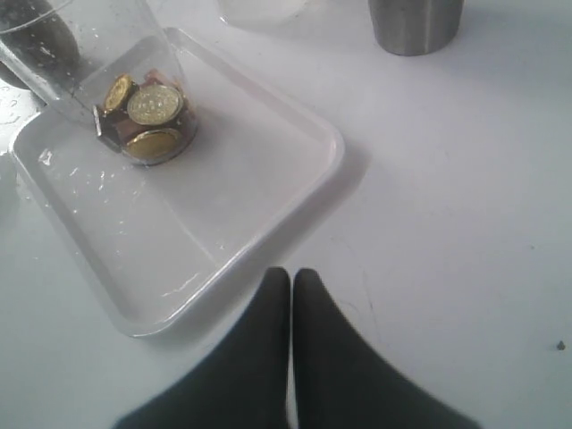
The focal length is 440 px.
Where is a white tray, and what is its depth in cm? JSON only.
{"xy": [159, 232], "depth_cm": 29.6}
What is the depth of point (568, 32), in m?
0.300
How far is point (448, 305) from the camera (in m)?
0.228
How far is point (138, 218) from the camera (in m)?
0.307
